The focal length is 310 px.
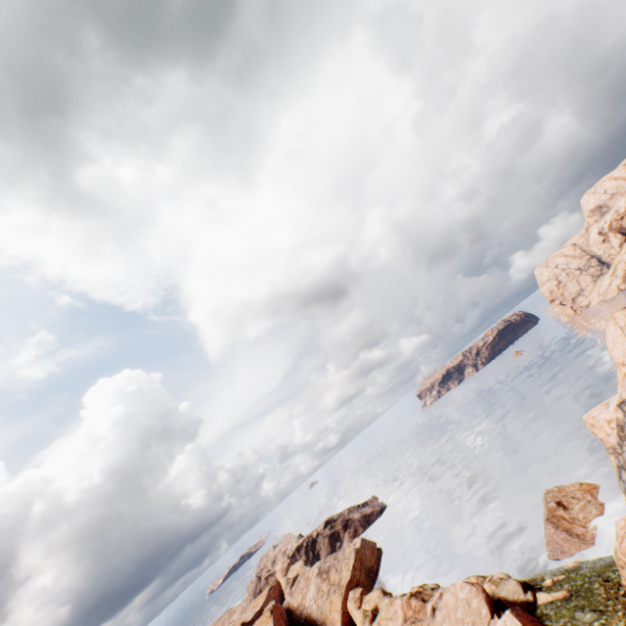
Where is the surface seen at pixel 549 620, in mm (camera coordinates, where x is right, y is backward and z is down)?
(24032, -31844, 31296)

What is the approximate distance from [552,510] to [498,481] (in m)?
24.0

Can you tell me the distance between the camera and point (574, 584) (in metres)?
35.0

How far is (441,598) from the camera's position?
3788cm

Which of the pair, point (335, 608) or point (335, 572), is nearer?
point (335, 608)

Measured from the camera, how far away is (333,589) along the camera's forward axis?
225 feet

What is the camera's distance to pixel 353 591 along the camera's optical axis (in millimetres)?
62750

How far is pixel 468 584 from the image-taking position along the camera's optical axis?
3747 centimetres

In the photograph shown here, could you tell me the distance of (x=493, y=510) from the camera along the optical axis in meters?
61.9

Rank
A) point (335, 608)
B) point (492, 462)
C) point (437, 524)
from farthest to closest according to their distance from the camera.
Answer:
1. point (492, 462)
2. point (437, 524)
3. point (335, 608)

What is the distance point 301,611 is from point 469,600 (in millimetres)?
56876

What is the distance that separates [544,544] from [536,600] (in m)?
12.9

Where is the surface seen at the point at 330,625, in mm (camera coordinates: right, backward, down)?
(3336, -61000, 60905)

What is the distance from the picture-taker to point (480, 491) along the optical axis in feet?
235

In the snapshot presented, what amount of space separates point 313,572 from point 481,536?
149 feet

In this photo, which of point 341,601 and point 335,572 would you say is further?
point 335,572

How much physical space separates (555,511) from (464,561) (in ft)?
61.6

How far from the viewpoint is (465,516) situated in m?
67.2

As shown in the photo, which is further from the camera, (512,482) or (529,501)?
(512,482)

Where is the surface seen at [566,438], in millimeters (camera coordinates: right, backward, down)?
(52559, -64812, 26026)

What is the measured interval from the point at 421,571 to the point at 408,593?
86.4 ft

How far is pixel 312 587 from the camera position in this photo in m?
76.1

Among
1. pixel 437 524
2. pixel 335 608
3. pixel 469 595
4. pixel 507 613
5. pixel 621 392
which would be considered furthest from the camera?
pixel 437 524
